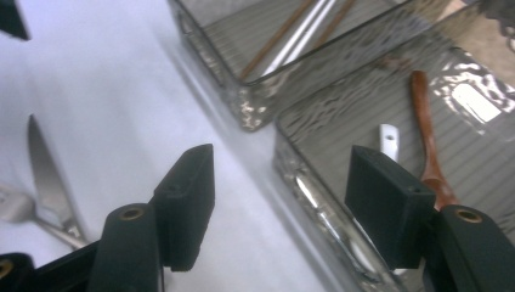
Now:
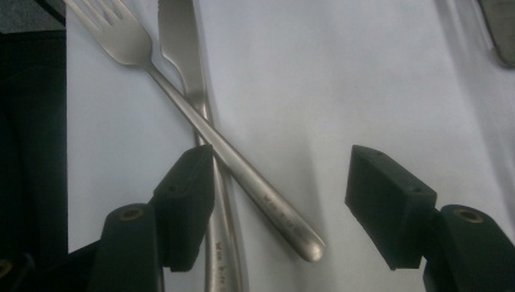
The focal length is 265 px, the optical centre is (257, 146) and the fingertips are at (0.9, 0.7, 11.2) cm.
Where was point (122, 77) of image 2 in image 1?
[16, 229]
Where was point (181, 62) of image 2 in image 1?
[55, 205]
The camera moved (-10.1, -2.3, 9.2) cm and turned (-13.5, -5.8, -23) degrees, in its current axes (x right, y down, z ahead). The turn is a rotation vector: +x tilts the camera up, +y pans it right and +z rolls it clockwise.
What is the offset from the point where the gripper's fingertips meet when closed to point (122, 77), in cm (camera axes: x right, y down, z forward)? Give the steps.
In image 1: (16, 229)
Lens distortion: small
Without the rotation = (16, 229) rotated by (13.5, 5.8, 23) degrees = (61, 76)
Disparity in x = 61 - 122 = -61 px
Pixels from centre = 61 - 257 = -196 px
Depth = (focal length · move right - pixels from centre · move ahead) / disparity = (265 · (-10.1) - (-196) · 9.2) / (-61) = (-2676.5 - (-1803.2)) / (-61) = -873.3 / (-61) = 14.3 cm
Right of the camera = (x - centre x) · depth / focal length = (122 - 257) · 14.3 / 265 = -7.3 cm
Down from the camera = (y - centre y) · depth / focal length = (77 - 146) · 14.3 / 265 = -3.7 cm
Offset = (right, down, depth) - fingertips = (-7.3, -3.7, 14.3) - (0.9, 0.7, 11.2) = (-8.2, -4.4, 3.1) cm
Between the fingers? no
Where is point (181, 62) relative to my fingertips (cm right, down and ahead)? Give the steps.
In image 1: (55, 205)
Lens distortion: small
Without the rotation = (55, 205) rotated by (13.5, 5.8, 23) degrees = (98, 68)
Disparity in x = 98 - 181 = -83 px
Pixels from centre = 98 - 257 = -159 px
Depth = (focal length · move right - pixels from centre · move ahead) / disparity = (265 · (-10.1) - (-159) · 9.2) / (-83) = (-2676.5 - (-1462.8)) / (-83) = -1213.7 / (-83) = 14.6 cm
Right of the camera = (x - centre x) · depth / focal length = (181 - 257) · 14.6 / 265 = -4.2 cm
Down from the camera = (y - centre y) · depth / focal length = (62 - 146) · 14.6 / 265 = -4.6 cm
Offset = (right, down, depth) - fingertips = (-4.2, -4.6, 14.6) - (0.9, 0.7, 11.2) = (-5.1, -5.3, 3.4) cm
Between the fingers? no
